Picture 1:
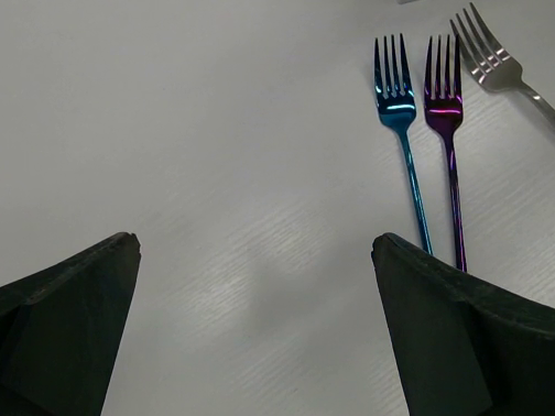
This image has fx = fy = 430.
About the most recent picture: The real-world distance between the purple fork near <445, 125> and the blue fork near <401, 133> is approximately 2.8 centimeters.
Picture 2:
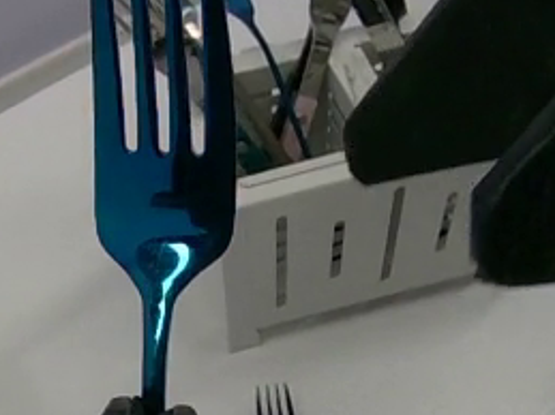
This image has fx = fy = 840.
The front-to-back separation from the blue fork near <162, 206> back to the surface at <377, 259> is 34.0 centimeters.
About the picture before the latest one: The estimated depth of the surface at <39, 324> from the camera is 8.8 centimeters.
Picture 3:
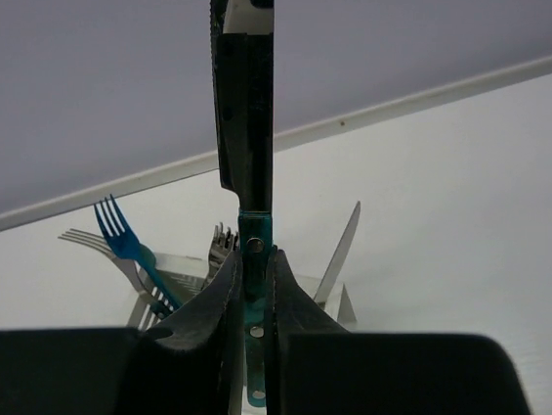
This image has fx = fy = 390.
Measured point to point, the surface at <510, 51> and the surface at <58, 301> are 68.8 centimeters apart.
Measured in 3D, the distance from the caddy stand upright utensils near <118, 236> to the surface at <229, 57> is 25.1 centimeters.
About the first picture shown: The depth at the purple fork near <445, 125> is 27.4 centimeters.
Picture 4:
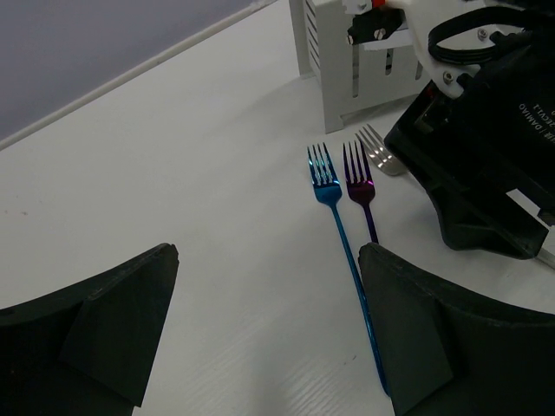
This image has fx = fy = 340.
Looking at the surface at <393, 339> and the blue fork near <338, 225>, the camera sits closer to the surface at <393, 339>.
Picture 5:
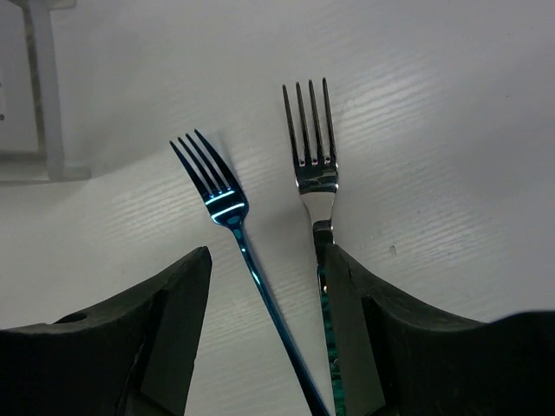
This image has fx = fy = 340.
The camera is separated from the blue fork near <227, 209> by 19.8 centimeters.
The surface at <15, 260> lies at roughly 22.5 centimeters from the camera.
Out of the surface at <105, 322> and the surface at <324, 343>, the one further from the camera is the surface at <324, 343>.
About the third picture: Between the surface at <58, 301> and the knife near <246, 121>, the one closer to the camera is the knife near <246, 121>.
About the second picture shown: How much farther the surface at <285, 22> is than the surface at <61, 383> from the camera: 21.5 centimeters.
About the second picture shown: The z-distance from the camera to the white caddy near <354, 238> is 45.4 centimeters.
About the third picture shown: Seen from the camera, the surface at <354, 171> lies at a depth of 49.8 centimeters.
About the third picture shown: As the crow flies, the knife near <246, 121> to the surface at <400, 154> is 41.5 centimeters.
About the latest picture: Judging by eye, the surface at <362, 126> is 18.5 centimeters from the camera.
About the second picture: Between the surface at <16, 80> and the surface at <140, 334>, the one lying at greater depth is the surface at <16, 80>.
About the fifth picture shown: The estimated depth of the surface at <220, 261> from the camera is 20.7 centimeters.
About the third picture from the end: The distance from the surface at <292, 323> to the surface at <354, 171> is 43.5 centimeters.
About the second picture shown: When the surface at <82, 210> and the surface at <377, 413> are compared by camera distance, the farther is the surface at <82, 210>.
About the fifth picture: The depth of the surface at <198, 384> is 22.3 centimeters.
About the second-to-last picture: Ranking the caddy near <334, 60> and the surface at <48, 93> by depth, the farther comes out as the surface at <48, 93>.
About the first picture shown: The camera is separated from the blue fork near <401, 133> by 27.7 centimeters.
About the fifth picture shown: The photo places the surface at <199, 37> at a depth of 18.8 centimeters.
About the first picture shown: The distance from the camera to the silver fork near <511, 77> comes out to 27.3 centimeters.
